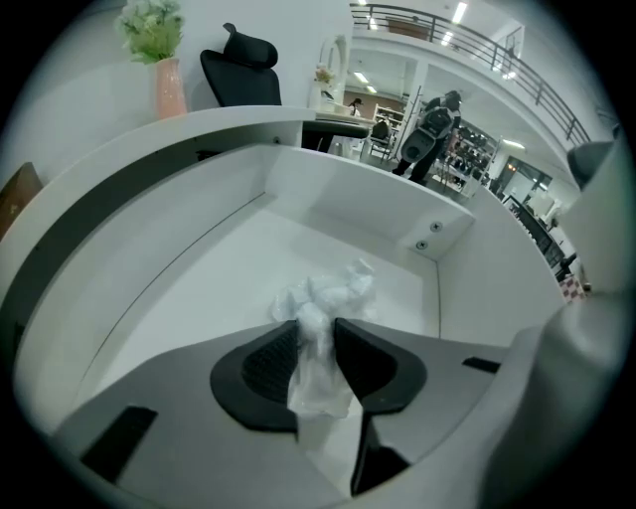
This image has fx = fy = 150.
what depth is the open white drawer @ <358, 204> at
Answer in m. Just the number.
0.178
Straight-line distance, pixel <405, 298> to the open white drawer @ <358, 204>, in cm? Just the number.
12.2
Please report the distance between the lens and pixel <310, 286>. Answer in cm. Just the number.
11.9
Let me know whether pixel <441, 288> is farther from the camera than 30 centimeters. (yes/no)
No.
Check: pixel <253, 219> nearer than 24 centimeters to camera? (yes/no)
Yes.
